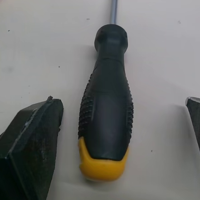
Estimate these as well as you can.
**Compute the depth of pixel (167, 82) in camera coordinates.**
about 0.111 m

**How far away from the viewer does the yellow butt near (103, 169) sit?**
about 0.070 m

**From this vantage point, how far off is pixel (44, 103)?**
about 0.081 m

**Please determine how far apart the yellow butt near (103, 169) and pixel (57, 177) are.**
about 0.027 m

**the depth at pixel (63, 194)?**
about 0.082 m

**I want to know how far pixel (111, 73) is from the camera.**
about 0.089 m

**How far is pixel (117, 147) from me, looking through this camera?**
about 0.073 m

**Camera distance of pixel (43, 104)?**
about 0.078 m

